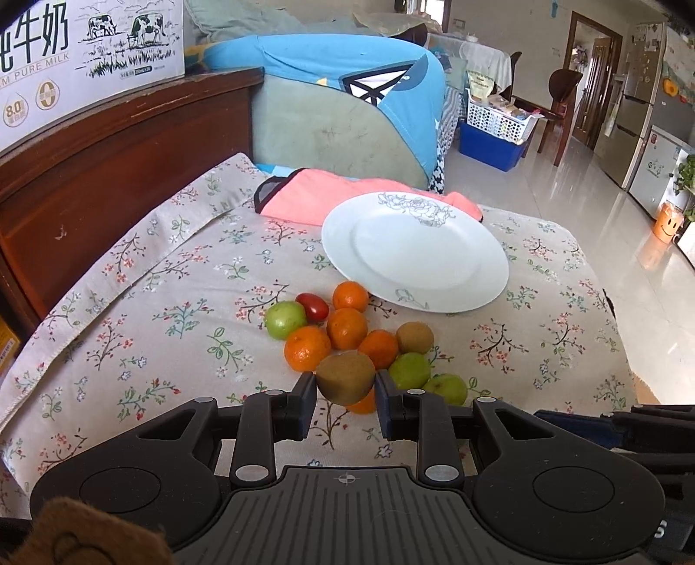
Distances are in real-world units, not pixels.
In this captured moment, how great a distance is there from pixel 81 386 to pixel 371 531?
273mm

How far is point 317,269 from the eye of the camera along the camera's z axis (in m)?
0.316

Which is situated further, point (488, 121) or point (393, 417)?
point (488, 121)

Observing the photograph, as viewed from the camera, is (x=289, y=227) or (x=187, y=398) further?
(x=289, y=227)

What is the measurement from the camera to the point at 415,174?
1.617 ft

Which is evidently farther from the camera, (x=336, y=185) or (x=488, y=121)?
(x=488, y=121)

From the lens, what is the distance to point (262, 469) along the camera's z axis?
0.205ft

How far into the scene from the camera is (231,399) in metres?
0.211

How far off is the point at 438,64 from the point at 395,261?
329mm

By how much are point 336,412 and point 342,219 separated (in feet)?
0.723

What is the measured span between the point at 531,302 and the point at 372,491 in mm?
322

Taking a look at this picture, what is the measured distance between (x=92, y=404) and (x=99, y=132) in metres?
0.246

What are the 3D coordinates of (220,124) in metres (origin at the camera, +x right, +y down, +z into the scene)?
(-0.192, -0.264, 0.408)

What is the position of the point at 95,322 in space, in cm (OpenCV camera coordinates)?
(-24.6, 2.1, 24.6)

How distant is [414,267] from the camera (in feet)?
1.062

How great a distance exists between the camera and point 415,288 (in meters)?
0.295

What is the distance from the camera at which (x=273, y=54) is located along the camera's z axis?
1.345 ft

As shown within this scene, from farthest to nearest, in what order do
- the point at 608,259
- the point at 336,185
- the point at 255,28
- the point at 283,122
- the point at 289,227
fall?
1. the point at 608,259
2. the point at 255,28
3. the point at 283,122
4. the point at 336,185
5. the point at 289,227

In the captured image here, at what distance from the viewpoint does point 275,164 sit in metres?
0.544

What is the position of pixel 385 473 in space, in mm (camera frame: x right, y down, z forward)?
(8, 36, 61)

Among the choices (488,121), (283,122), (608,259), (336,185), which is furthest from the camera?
(488,121)

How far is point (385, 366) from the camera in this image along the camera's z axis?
22.1 centimetres

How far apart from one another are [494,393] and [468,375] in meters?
0.026
